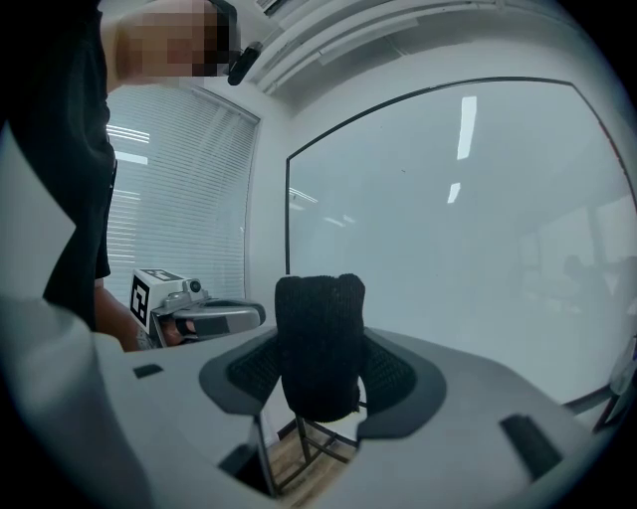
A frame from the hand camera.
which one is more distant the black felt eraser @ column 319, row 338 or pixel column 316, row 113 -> Pixel column 316, row 113.
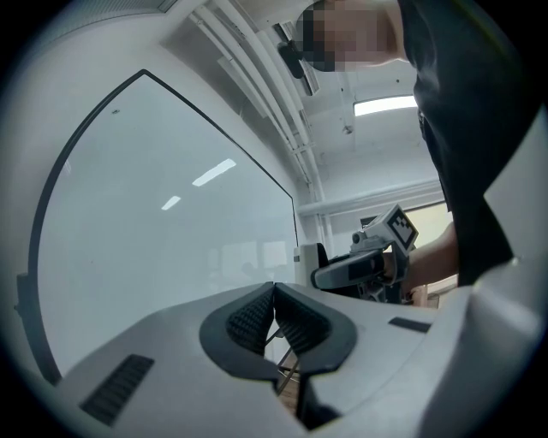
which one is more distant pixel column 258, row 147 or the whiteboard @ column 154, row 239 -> Pixel column 258, row 147.
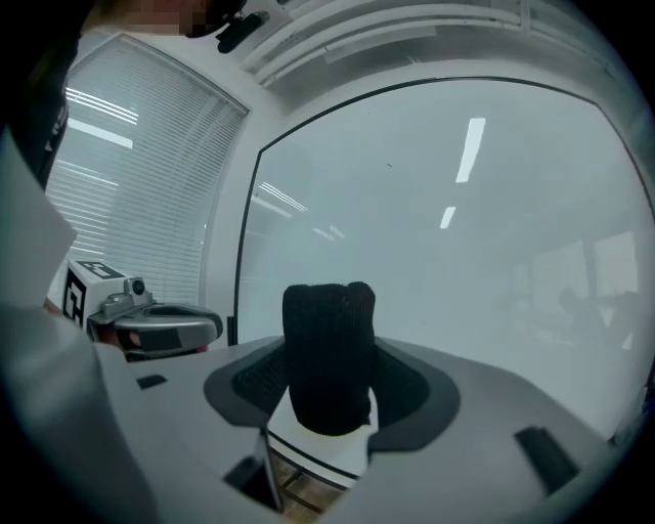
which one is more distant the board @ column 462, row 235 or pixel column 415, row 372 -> The board @ column 462, row 235.
